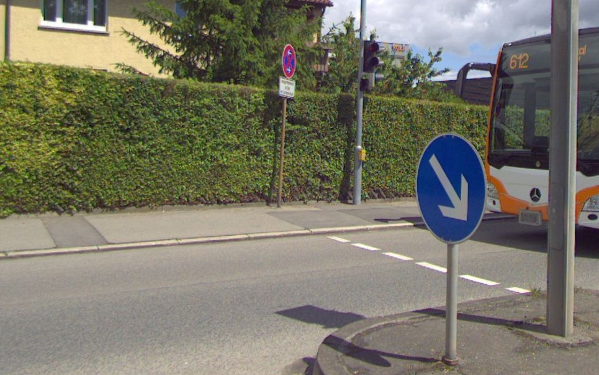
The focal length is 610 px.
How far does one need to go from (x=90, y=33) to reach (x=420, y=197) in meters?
20.5

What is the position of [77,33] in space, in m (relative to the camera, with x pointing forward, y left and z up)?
(21.60, 7.73, 5.17)

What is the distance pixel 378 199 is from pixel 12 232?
6542 mm

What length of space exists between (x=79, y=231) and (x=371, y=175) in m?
6.06

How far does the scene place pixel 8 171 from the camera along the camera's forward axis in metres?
9.37

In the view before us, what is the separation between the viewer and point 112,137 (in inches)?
391

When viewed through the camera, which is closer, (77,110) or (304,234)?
(304,234)

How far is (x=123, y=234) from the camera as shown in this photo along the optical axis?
8.40 meters

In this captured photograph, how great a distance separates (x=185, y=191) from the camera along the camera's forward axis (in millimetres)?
10719

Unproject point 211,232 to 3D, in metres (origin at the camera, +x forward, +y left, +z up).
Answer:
(8.78, 1.22, -0.60)

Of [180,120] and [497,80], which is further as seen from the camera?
[180,120]

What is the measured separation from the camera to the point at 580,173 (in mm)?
7947

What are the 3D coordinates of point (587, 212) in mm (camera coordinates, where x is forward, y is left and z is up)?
(7895, -3813, -329)

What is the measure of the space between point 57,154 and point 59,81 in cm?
108

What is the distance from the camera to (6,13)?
2060cm

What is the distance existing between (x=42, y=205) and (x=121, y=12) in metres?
14.2

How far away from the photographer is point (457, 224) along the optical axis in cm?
979

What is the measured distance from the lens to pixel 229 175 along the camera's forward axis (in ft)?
36.2

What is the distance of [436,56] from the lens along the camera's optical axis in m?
26.3

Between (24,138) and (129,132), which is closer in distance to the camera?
(24,138)

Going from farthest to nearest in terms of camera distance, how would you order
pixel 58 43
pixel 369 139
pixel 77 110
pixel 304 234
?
pixel 58 43, pixel 369 139, pixel 77 110, pixel 304 234

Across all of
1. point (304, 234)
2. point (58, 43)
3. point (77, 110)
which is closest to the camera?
point (304, 234)

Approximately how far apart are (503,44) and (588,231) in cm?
315
